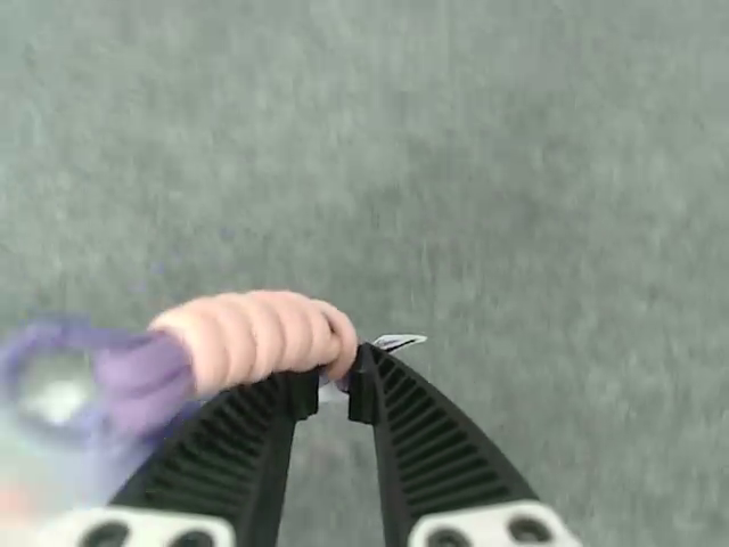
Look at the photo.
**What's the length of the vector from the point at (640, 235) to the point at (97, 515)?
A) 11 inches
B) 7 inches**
A

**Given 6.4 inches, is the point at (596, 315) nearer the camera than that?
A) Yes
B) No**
B

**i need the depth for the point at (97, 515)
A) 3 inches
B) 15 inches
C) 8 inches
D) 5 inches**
A

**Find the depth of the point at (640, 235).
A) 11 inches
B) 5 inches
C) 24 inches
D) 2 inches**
A

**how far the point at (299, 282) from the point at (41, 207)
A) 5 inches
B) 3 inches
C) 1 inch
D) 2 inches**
A

